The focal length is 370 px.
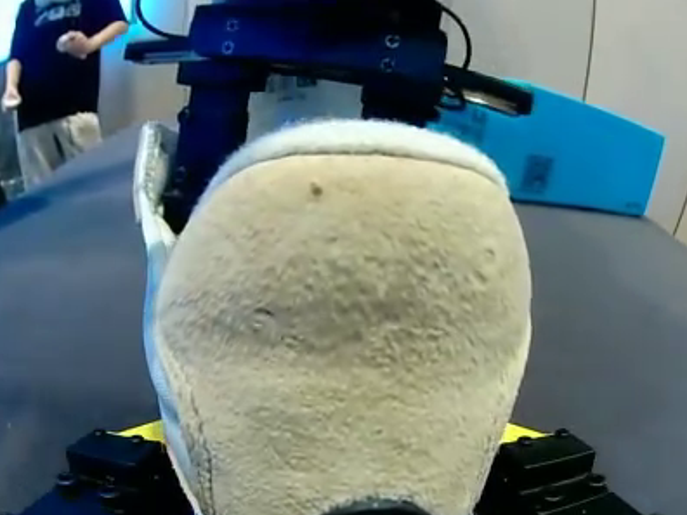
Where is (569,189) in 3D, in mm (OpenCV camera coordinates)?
(291, -91, 401)

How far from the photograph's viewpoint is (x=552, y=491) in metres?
0.06

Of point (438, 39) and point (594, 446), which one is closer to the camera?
point (438, 39)

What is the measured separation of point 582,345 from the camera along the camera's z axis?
0.613ft

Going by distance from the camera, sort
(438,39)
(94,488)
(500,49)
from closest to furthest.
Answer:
1. (94,488)
2. (438,39)
3. (500,49)

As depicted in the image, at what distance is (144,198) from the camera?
108 millimetres

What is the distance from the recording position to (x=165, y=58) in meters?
0.10

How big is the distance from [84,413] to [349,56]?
17.3 cm

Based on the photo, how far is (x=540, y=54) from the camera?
1.53m

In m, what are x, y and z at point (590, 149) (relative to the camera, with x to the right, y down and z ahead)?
(0.315, -0.142, 0.375)

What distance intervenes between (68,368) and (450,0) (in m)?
2.07

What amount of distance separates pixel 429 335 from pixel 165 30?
212.8 centimetres

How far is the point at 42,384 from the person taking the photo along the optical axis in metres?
0.13

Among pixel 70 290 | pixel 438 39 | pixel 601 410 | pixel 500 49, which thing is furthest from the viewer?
pixel 500 49

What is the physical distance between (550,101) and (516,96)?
1.101ft

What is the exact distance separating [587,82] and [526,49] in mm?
397

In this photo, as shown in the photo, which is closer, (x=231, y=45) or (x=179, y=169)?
(x=231, y=45)

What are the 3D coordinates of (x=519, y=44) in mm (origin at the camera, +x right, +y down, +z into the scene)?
(930, -1139, 1529)

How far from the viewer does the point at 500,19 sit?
58.45 inches

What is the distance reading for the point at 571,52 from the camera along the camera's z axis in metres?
1.47

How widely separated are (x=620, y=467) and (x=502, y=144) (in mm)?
373

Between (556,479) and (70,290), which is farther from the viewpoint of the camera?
(70,290)

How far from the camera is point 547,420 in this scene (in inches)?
5.52
